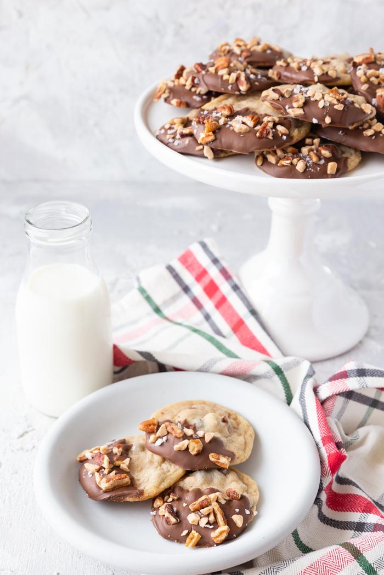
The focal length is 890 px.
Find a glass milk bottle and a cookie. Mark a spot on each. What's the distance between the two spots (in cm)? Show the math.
Glass milk bottle: pixel (62, 310), depth ~ 55.4 cm
Cookie: pixel (244, 125), depth ~ 56.4 cm
Gap in the image plane ~ 16.3 cm
Depth gap = 56.4 - 55.4 = 1.0 cm
Total distance = sqrt(gap in the image plane**2 + depth gap**2) = sqrt(16.3**2 + 1.0**2) = 16.3 cm
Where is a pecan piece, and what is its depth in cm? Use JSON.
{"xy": [112, 481], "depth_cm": 49.4}
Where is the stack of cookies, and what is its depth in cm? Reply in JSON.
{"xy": [181, 472], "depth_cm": 50.4}
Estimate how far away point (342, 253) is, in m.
0.813
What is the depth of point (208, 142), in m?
0.567
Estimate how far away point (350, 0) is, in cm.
84.7
